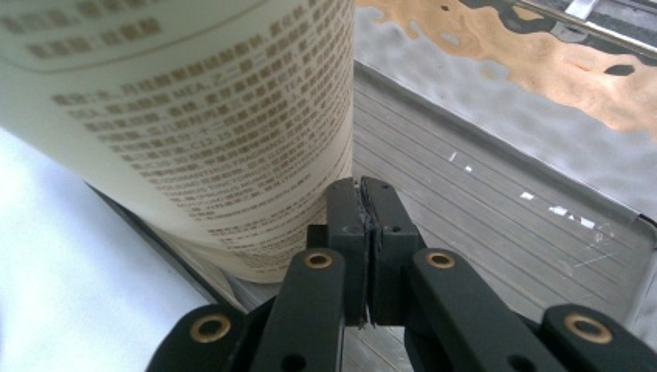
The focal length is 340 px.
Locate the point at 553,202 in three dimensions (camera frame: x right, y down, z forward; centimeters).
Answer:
(11.5, 0.9, 17.0)

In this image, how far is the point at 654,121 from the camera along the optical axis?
0.132 metres

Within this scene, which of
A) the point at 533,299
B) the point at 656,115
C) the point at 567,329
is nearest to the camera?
the point at 567,329

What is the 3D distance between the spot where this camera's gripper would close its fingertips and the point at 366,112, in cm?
10.2

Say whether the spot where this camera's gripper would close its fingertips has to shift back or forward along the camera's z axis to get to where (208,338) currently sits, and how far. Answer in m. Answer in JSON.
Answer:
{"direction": "back", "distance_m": 0.059}

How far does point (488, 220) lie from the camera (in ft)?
0.551

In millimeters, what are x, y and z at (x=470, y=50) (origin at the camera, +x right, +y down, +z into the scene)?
(67, -64, 159)

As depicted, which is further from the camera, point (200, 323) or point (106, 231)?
point (106, 231)

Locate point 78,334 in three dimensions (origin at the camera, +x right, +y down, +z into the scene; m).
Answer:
(-0.117, 0.069, 0.156)

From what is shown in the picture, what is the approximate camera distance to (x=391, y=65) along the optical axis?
0.203 m

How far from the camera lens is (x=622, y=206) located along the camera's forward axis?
16.6cm

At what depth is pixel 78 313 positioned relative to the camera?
160mm

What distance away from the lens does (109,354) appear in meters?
0.152

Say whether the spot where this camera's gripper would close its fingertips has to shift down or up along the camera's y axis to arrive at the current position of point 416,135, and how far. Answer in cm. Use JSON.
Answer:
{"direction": "up", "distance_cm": 3.5}

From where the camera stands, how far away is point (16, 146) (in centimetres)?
20.5

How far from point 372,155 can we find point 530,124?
0.081 m

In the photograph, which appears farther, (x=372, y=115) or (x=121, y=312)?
(x=372, y=115)

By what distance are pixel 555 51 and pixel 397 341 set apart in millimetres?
138

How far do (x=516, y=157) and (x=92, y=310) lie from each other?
230mm

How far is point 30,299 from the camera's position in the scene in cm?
16.4

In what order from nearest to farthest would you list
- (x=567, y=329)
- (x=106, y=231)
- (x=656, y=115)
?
(x=567, y=329), (x=656, y=115), (x=106, y=231)

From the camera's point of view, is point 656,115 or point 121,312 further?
point 121,312

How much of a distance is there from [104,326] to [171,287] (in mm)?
34

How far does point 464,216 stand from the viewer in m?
0.170

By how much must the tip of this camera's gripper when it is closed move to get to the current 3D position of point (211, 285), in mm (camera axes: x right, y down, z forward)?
(-65, 42, 50)

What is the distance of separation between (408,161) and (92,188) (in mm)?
178

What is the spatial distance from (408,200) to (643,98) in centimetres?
10.1
